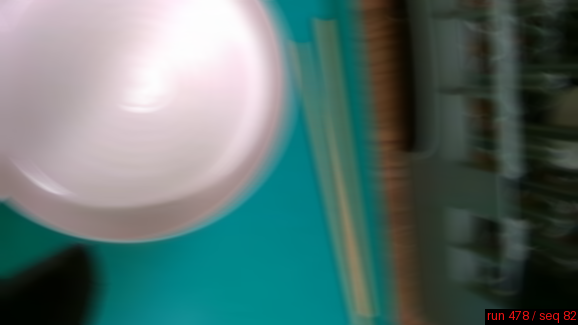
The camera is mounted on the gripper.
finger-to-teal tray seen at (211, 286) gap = 0.231 metres
